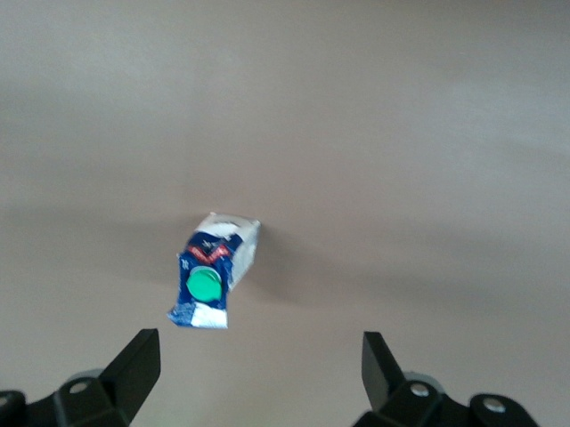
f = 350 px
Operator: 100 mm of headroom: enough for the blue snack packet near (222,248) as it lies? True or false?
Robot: False.
